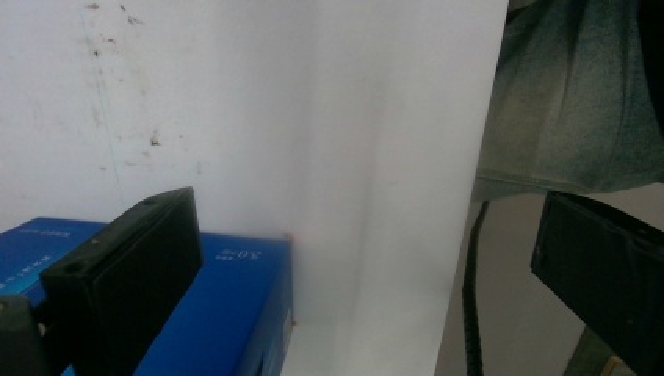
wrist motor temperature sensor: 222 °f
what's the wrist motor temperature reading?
222 °f

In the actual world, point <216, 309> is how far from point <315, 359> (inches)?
6.9in

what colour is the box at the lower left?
blue

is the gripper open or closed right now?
it's open, with a wide gap between the two fingers.

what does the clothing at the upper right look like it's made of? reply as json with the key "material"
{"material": "denim"}

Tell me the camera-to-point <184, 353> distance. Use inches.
7.4in

